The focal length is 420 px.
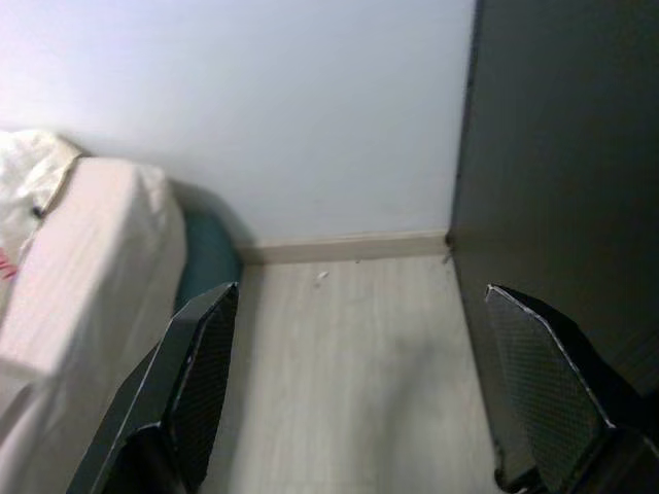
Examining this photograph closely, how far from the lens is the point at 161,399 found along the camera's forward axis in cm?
6.8

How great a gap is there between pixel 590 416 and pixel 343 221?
0.820 m

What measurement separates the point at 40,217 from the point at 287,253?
1.579 feet

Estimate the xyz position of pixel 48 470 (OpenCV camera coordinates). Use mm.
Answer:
(-299, 240, 457)

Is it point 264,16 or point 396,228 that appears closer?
point 264,16

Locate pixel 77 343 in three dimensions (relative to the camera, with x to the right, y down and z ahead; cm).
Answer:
(-30.4, 11.8, 51.3)

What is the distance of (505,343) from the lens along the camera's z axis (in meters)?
0.103

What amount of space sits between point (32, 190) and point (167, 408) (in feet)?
2.362

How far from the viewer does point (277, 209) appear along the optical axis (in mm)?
866

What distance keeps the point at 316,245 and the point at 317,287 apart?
9.5 cm

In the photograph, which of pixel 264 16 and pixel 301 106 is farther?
pixel 301 106

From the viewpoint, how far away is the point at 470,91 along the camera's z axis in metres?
0.598

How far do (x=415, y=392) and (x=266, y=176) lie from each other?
48.7 centimetres

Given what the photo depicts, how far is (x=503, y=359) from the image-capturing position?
0.105 meters

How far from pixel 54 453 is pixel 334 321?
537 mm

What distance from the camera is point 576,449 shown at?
0.073m

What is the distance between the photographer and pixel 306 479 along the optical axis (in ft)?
2.374

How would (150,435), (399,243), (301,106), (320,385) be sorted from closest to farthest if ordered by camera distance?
(150,435), (301,106), (320,385), (399,243)

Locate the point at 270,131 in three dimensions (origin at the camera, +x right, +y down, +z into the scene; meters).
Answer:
(-0.099, -0.191, 0.710)

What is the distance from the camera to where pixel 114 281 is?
0.585m

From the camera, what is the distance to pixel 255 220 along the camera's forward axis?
897 millimetres

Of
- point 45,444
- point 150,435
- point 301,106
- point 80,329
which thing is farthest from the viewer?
point 301,106

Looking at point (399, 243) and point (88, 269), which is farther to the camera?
point (399, 243)
